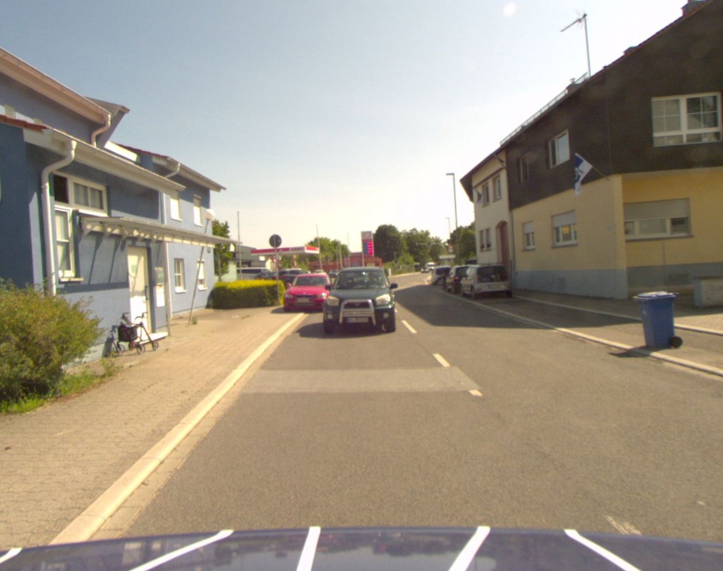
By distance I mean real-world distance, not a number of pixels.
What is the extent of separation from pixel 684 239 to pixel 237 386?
57.5 feet

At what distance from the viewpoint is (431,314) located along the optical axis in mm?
17516

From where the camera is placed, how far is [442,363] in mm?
9033

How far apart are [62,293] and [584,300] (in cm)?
1713

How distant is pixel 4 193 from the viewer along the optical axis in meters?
7.29

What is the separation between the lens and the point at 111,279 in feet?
32.2

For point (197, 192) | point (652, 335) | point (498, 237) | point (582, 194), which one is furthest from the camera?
point (498, 237)

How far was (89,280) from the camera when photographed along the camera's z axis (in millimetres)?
8972

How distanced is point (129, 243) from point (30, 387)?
5.40m

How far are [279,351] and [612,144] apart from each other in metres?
13.4

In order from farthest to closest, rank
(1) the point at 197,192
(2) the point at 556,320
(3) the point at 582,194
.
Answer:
(1) the point at 197,192
(3) the point at 582,194
(2) the point at 556,320

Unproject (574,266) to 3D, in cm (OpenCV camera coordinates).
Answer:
(816, -74, 2035)

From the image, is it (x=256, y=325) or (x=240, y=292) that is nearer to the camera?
(x=256, y=325)

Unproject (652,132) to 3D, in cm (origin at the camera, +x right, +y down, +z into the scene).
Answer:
(924, -496, 1705)

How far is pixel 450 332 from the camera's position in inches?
515

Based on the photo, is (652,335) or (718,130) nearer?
(652,335)

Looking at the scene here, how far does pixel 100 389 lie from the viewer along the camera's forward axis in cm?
712

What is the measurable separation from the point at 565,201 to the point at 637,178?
3077 millimetres

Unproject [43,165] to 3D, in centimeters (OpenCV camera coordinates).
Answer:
(-530, -198, 775)

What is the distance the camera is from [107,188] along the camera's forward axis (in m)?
9.80

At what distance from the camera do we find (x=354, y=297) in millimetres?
12877

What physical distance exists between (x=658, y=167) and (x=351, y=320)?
1197 centimetres

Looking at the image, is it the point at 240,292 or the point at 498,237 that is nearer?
the point at 240,292
